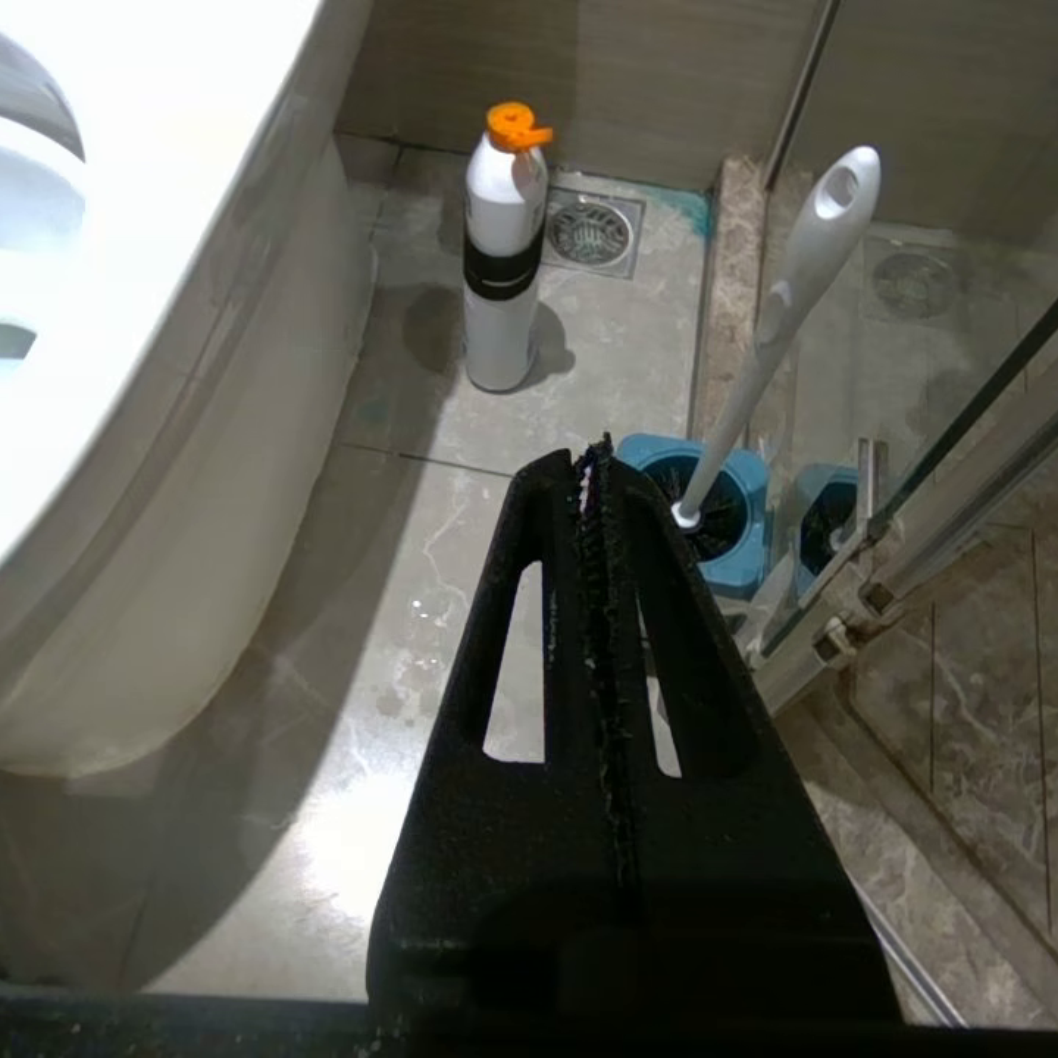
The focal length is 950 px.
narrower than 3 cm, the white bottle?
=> No.
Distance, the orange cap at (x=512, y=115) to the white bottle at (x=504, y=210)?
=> As the crow flies, the orange cap at (x=512, y=115) to the white bottle at (x=504, y=210) is 6.1 cm.
